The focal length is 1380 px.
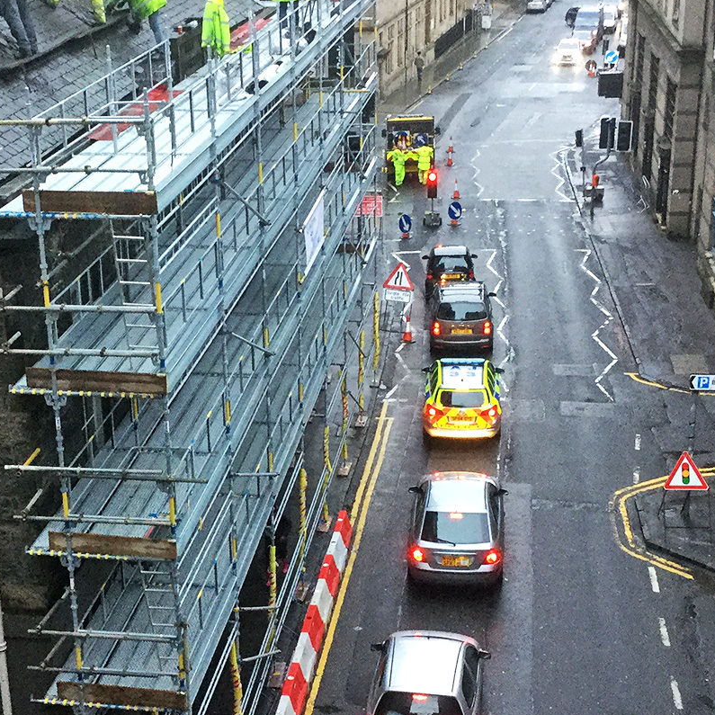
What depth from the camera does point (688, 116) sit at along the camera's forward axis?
46659 mm

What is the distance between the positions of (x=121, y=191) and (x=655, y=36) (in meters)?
41.9

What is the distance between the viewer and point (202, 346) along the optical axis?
16507mm

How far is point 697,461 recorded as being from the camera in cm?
3007

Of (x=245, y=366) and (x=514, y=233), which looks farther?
(x=514, y=233)

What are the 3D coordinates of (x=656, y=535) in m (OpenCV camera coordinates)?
(5.67, 3.39, 26.60)

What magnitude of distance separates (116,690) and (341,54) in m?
15.8

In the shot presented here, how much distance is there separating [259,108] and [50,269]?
5.68 m

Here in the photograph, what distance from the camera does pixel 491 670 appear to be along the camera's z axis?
72.7ft

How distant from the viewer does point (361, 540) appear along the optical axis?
26.7 metres

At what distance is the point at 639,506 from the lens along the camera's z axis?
2797cm

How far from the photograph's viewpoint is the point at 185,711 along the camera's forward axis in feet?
50.1

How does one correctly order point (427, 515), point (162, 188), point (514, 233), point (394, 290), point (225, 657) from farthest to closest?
point (514, 233) → point (394, 290) → point (427, 515) → point (225, 657) → point (162, 188)

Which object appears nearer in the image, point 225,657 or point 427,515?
point 225,657

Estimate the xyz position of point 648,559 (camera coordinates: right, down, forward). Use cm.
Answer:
(538, 376, 2589)

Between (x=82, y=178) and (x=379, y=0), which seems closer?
(x=82, y=178)

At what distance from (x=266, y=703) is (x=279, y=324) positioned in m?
5.97

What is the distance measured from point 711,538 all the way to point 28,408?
51.1ft

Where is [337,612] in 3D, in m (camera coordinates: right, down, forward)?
(-0.34, 4.47, 23.99)

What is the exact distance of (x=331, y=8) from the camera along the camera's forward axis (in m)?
27.2

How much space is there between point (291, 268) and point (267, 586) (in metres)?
5.62

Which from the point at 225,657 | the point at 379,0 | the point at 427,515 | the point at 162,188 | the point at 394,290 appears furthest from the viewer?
the point at 379,0

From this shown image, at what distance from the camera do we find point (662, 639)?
23.1m
